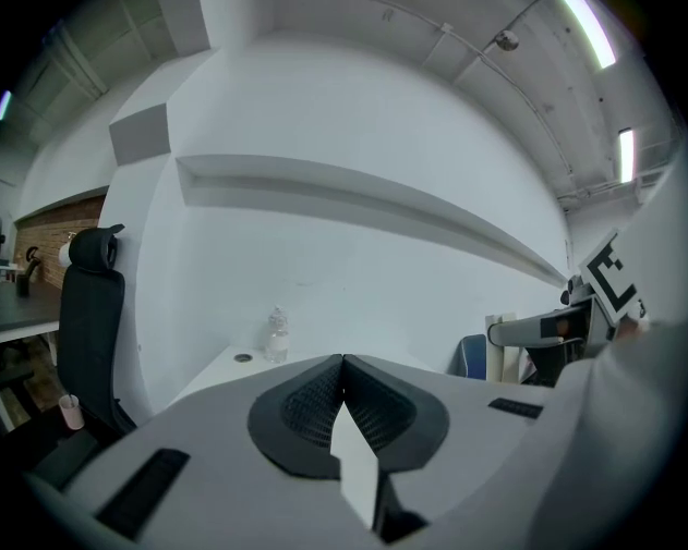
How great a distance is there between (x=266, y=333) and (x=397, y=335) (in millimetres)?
536

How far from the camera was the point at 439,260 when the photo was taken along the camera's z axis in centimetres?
72.9

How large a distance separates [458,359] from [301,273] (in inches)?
37.84

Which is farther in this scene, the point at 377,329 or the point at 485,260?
the point at 485,260

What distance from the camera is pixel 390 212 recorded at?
2.184 ft

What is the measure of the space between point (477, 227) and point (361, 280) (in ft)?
2.338

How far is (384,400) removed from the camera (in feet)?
0.211

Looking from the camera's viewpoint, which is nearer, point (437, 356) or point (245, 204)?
point (245, 204)

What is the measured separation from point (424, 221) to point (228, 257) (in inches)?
32.97

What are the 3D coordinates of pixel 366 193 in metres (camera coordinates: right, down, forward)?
(0.092, -0.329, 0.618)

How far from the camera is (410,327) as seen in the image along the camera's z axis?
693mm

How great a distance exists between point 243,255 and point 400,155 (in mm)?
686

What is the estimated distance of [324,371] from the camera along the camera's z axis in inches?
3.22

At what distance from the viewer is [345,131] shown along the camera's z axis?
471mm

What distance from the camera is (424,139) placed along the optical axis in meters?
0.551

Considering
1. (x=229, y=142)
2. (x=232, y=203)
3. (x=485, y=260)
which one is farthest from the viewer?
(x=485, y=260)

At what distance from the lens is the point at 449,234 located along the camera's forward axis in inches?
29.35

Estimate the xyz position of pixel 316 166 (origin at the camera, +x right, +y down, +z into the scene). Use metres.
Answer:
(-0.088, -0.353, 0.472)

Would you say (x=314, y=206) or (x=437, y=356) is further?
(x=437, y=356)

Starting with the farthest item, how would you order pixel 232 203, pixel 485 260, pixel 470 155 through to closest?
pixel 485 260
pixel 470 155
pixel 232 203

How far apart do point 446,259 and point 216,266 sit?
999mm

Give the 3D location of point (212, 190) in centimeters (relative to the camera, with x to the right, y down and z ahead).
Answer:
(-51.4, -33.4, 49.9)

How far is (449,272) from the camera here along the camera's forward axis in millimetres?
745
